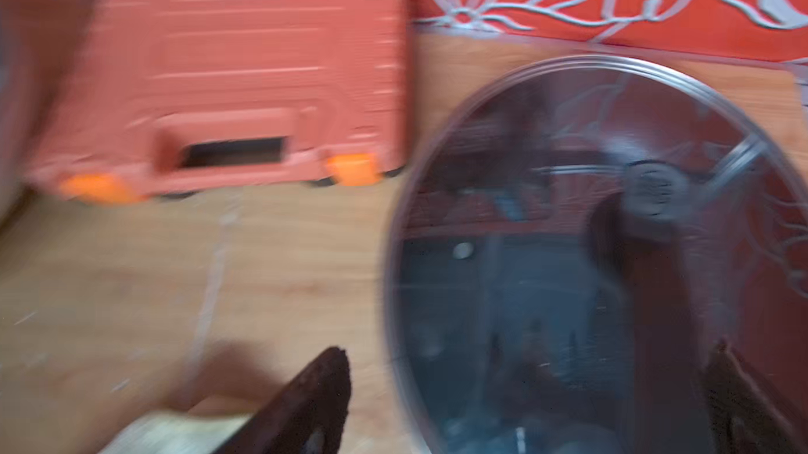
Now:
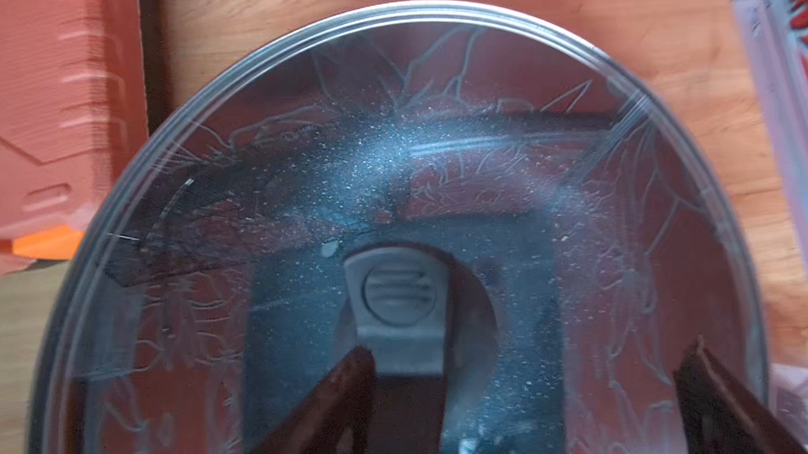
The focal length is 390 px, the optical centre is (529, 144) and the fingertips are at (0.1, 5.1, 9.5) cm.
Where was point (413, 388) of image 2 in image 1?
[669, 252]
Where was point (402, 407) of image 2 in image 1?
[663, 265]
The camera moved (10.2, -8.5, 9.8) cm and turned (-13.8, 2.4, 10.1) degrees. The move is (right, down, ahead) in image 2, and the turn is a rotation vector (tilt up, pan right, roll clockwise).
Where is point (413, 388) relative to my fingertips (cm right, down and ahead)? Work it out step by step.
Match in image 1: (669, 252)
Lens distortion: small
Corrected for the turn = (669, 252) rotated by (13.8, -2.4, -10.1) degrees = (655, 132)
Shift in y = 132 - 388 = -256 px
Pixels from centre = 132 - 144 = -12 px
Depth = (focal length * move down - pixels from centre * move ahead) / shift = (390 * (-8.5) - (-12) * 9.8) / (-256) = (-3315 - (-117.6)) / (-256) = -3197.4 / (-256) = 12.5 cm
Right of the camera ≈ -3.7 cm
Down from the camera ≈ 7.3 cm
From the fingertips = (right, down, depth) - fingertips = (-3.7, 7.3, 12.5) - (0.1, 5.1, 9.5) = (-3.8, 2.2, 3.0) cm
Between the fingers? no
